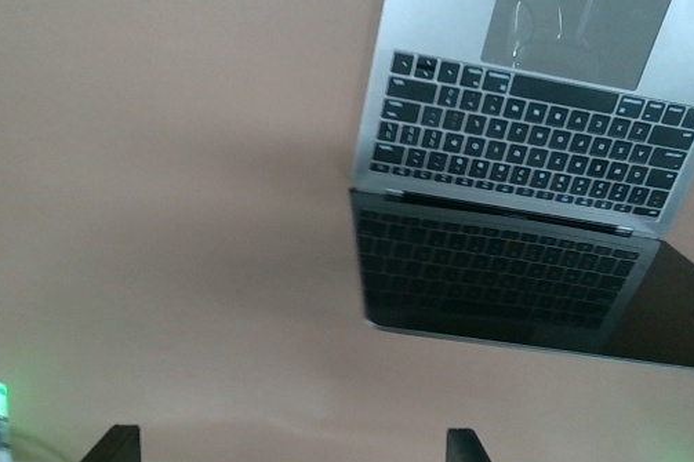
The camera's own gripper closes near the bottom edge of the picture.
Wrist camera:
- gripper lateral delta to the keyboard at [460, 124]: Right 12.0 centimeters
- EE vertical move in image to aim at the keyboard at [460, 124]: Up
